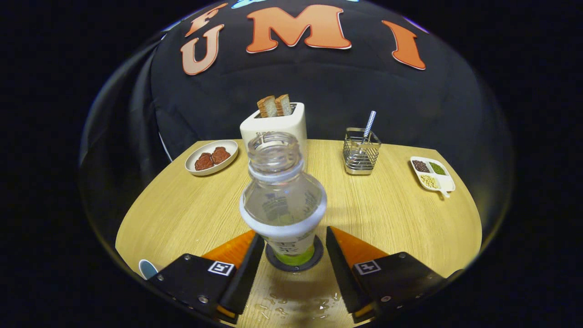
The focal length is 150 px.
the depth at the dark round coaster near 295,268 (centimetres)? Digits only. 15.7
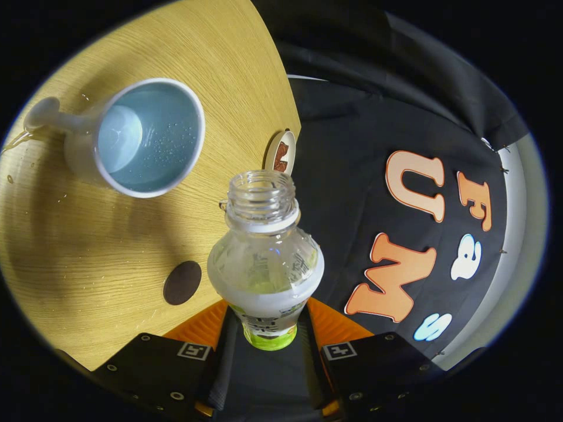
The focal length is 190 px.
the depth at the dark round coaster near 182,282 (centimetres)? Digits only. 30.0
